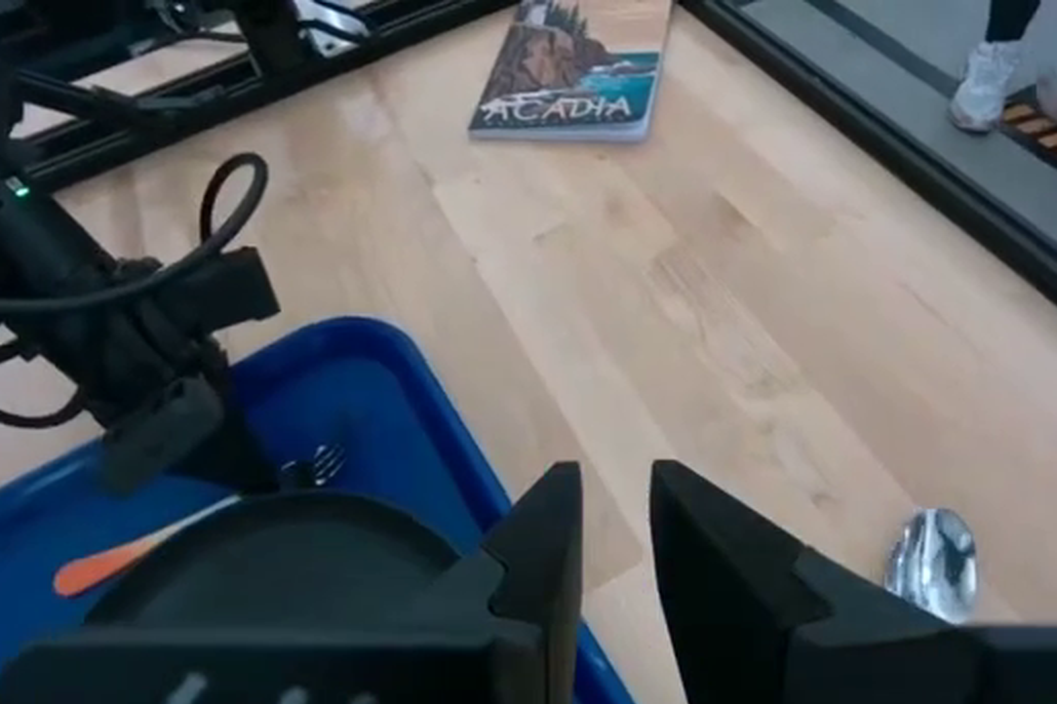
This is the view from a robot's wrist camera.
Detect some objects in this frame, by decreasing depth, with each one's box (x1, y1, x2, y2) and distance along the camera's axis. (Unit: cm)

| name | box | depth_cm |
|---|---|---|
| Acadia book | [470, 0, 673, 142] | 58.4 |
| fork with orange handle | [53, 445, 345, 597] | 39.1 |
| black plate | [86, 491, 458, 628] | 36.3 |
| metal spoon | [885, 509, 977, 624] | 32.2 |

